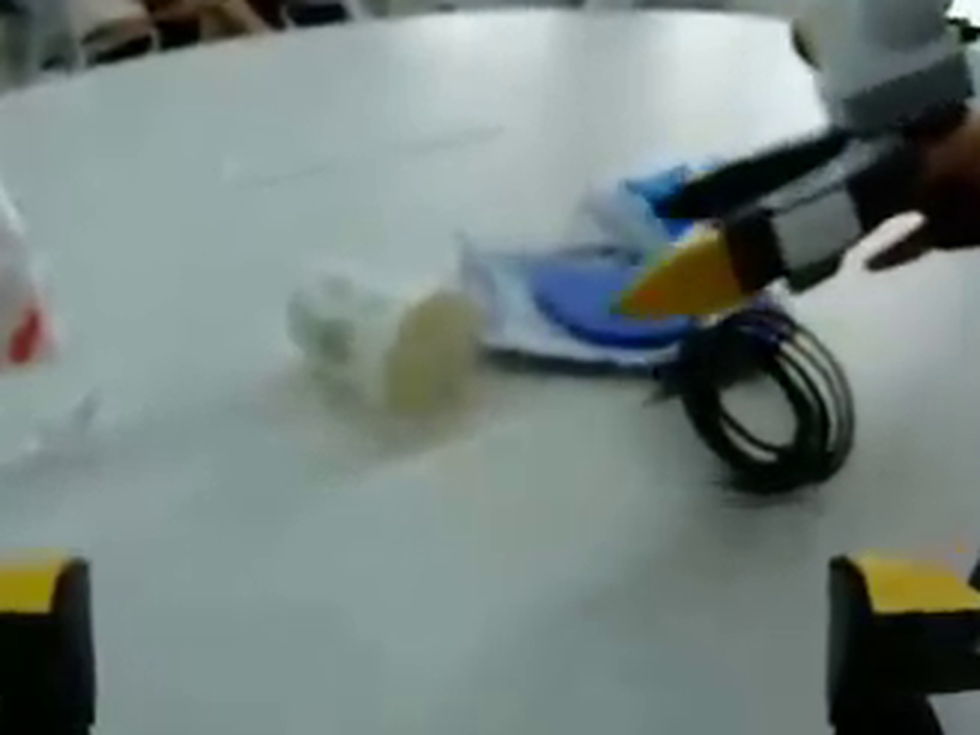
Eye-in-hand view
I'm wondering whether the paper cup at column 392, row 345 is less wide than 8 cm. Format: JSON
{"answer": true}

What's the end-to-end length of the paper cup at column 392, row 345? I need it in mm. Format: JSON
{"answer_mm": 97}

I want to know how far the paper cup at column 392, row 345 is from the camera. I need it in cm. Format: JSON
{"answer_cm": 28.8}

